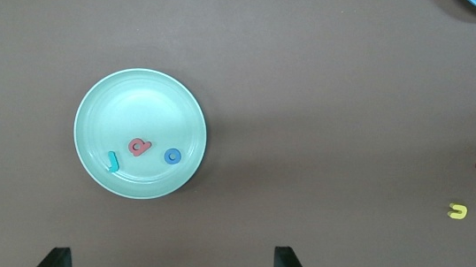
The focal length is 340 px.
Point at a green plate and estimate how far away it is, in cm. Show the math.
Pixel: (138, 103)
Opposite edges: (74, 133), (205, 133)
Span in the image = 205 - 74 = 131 px
Real span ≈ 19.7 cm
Distance = focal length × real span / span in the image = 340 × 19.7 / 131 = 51.1 cm
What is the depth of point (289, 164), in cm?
53.9
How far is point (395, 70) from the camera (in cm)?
51.4
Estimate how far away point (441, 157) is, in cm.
53.3
